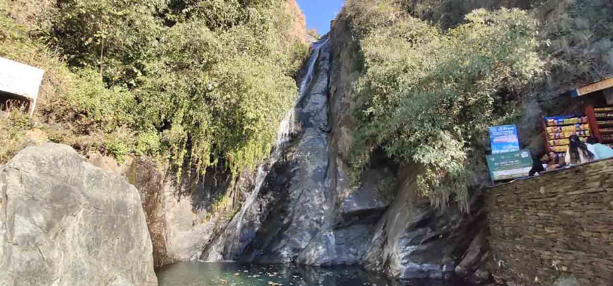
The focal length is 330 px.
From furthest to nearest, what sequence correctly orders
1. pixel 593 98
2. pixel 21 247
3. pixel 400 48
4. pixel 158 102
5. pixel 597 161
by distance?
pixel 400 48
pixel 158 102
pixel 593 98
pixel 597 161
pixel 21 247

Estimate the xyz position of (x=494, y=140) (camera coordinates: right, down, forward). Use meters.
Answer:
(5.54, -0.08, 9.56)

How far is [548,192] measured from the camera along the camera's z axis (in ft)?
23.8

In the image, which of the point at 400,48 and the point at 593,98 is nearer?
the point at 593,98

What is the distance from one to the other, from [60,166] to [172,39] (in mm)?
8265

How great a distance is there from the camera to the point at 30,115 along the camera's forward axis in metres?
7.84

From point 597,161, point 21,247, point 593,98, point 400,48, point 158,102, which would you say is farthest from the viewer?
point 400,48

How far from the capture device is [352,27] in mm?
19516

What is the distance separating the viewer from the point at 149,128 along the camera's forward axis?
11945 mm

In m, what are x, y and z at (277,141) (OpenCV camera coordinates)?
(-1.51, -0.09, 16.64)

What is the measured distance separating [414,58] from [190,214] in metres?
11.3

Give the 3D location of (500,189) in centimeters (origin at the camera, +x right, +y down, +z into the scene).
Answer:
(536, 129, 898)

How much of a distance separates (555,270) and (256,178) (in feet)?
37.2

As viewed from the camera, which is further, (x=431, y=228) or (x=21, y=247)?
(x=431, y=228)

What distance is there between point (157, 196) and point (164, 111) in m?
3.13

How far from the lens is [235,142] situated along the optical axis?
13094 millimetres

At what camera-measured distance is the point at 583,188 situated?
251 inches

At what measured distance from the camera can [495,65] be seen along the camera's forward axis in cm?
1060

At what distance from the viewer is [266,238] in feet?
44.7

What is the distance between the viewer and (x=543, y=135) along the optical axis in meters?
9.53

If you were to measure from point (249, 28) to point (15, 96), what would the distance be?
30.6ft

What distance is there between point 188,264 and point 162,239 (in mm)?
1439

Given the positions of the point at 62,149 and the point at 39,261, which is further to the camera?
the point at 62,149
